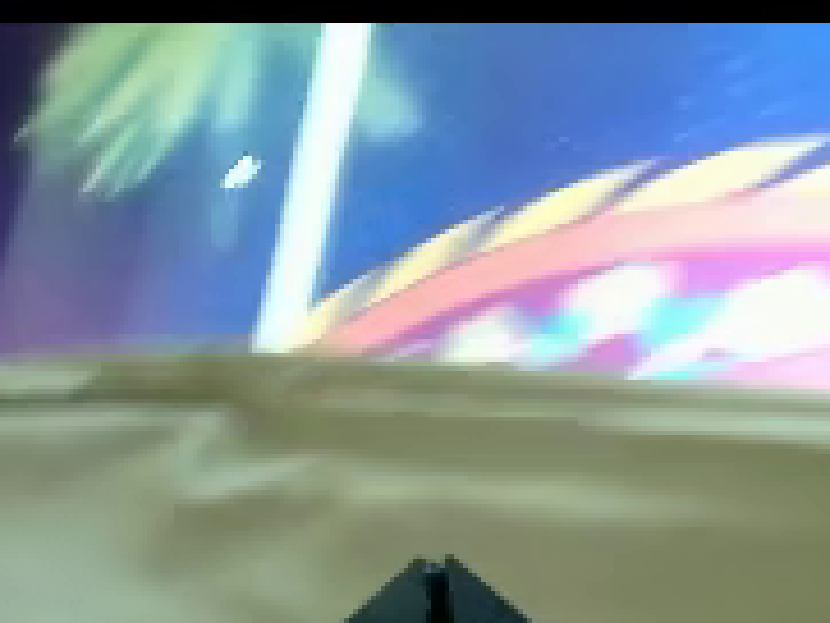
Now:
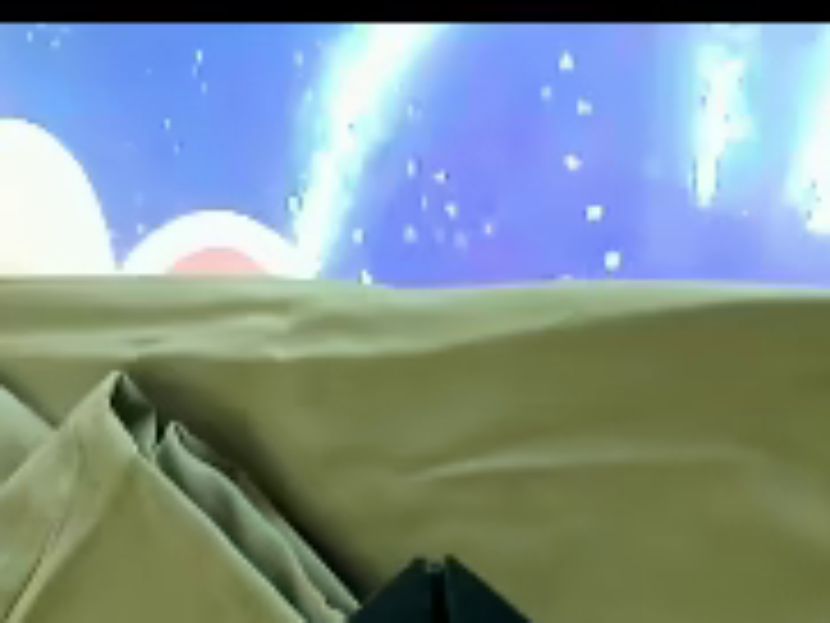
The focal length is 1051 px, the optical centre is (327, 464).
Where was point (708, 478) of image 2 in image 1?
out of view
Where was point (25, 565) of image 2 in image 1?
out of view
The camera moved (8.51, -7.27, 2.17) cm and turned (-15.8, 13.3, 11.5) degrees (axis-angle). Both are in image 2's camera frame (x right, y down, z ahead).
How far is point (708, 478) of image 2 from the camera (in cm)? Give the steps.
Same point in image 1: out of view, so can't triangulate
Estimated depth ≈ 30.8 cm
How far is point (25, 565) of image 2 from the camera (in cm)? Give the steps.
Same point in image 1: out of view, so can't triangulate
Estimated depth ≈ 35.1 cm
